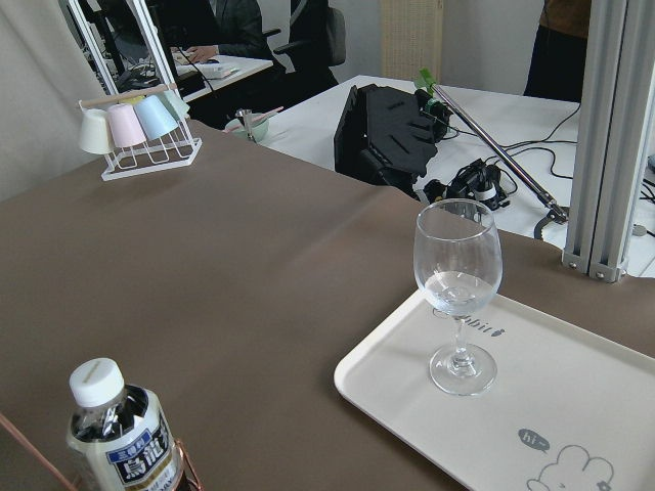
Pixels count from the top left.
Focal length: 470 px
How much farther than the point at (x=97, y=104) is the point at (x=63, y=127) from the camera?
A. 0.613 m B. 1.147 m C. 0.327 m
A.
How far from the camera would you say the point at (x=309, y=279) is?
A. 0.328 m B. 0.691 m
B.
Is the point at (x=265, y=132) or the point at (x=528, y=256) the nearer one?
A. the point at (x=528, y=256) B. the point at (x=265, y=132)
A.
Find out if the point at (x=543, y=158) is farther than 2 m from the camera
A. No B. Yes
A.
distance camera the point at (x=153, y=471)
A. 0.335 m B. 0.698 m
A.
